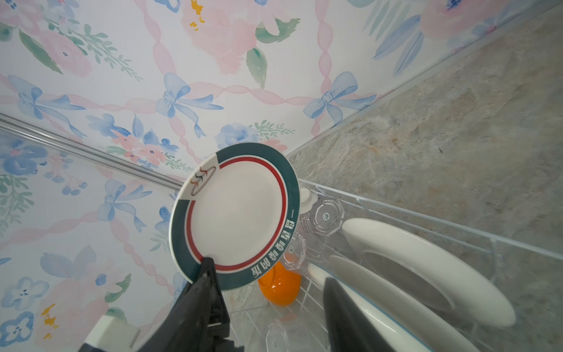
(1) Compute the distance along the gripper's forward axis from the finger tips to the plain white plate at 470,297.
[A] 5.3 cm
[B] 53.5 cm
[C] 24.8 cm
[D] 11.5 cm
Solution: [A] 5.3 cm
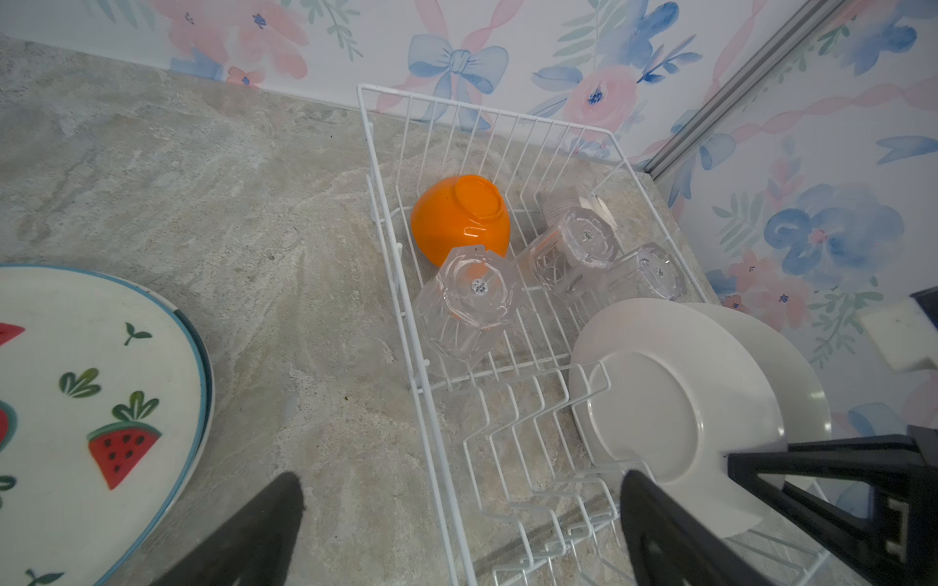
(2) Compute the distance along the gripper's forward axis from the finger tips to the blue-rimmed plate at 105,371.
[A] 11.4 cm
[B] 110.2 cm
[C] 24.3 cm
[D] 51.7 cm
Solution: [A] 11.4 cm
